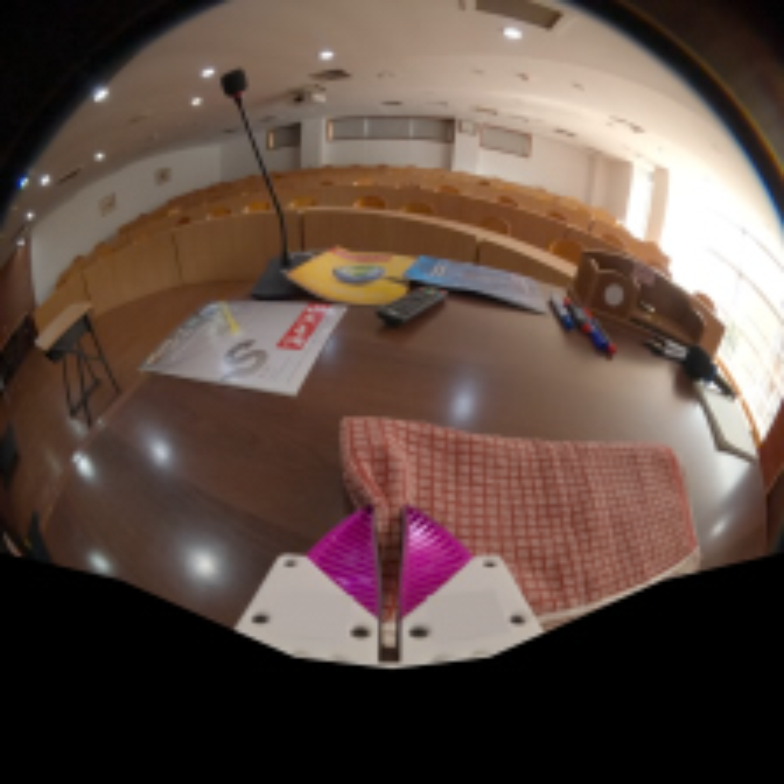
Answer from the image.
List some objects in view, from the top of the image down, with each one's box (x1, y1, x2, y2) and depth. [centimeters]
- black gooseneck microphone: [220, 70, 315, 301]; 49.7 cm
- blue brochure: [406, 256, 546, 312]; 58.5 cm
- black remote control: [378, 287, 448, 326]; 45.4 cm
- marker pen: [550, 294, 574, 329]; 49.4 cm
- marker pen: [564, 298, 592, 336]; 48.6 cm
- white paper poster: [140, 301, 346, 396]; 38.2 cm

